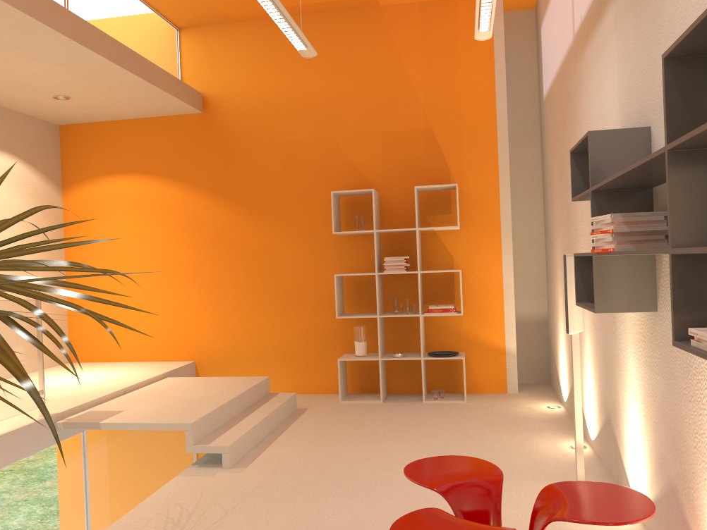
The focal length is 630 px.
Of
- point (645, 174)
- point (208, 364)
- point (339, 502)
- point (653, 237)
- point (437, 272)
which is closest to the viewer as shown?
point (645, 174)

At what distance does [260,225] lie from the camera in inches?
253

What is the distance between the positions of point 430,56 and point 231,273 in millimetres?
2963

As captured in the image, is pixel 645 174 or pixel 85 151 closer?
pixel 645 174

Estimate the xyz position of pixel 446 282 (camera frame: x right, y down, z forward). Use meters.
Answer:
(0.91, 0.17, 6.11)

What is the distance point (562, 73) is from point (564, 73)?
0.10m

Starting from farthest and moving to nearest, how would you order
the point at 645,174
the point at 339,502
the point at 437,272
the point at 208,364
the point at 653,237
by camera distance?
the point at 208,364, the point at 437,272, the point at 339,502, the point at 653,237, the point at 645,174

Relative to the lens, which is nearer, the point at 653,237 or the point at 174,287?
the point at 653,237

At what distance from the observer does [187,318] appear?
6.59m

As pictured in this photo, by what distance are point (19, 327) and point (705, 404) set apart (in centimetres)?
225

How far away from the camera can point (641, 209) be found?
2.66m

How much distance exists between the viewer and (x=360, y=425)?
16.6ft

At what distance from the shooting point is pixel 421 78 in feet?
20.1

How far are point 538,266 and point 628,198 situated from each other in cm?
385

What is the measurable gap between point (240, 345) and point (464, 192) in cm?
276

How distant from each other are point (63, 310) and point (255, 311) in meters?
2.15

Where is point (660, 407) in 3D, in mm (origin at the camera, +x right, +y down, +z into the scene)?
(1310, 606, 2665)

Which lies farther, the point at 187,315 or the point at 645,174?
the point at 187,315

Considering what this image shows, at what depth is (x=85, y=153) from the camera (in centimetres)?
677

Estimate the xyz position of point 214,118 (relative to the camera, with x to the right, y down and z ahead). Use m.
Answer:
(-1.45, -1.52, 6.51)

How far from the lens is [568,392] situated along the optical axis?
203 inches

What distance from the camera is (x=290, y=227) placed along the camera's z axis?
6.38m

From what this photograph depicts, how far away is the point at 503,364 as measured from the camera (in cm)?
603
